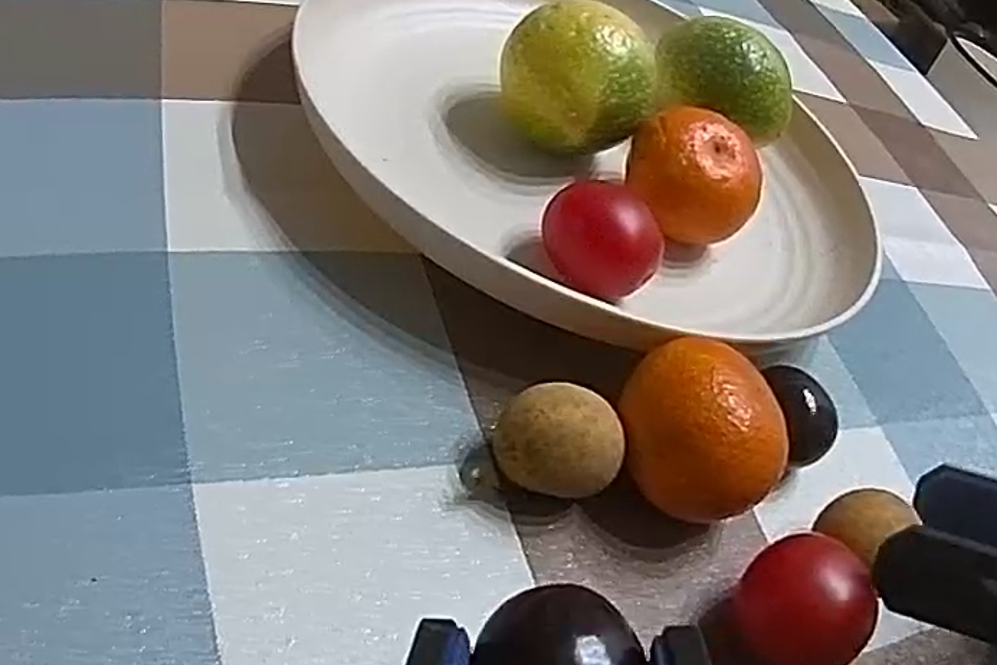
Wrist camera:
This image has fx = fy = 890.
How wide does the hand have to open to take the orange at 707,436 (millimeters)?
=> 36
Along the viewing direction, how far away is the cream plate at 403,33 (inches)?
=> 11.8
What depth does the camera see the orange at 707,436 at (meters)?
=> 0.198
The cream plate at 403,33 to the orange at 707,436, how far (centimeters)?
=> 19.8
